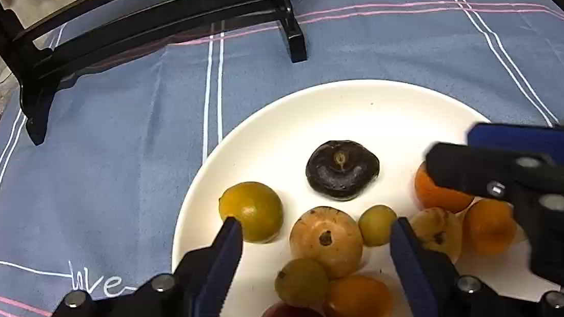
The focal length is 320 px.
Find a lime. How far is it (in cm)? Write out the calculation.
Position in the image: (251, 211)
Endpoints: (228, 187), (278, 232)
Size in the image = √((278 - 228)² + (232 - 187)²) = 67 px
Real size ≈ 4.1 cm
Distance = focal length × real size / size in the image = 320 × 4.1 / 67 = 19.6 cm
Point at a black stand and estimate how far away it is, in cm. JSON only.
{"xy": [151, 22], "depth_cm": 30.5}
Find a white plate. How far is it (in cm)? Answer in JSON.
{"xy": [366, 114], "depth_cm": 24.4}
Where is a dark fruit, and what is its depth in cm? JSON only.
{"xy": [342, 169], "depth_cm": 20.6}
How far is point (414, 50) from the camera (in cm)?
30.3
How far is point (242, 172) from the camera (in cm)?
21.7
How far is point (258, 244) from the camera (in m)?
0.200
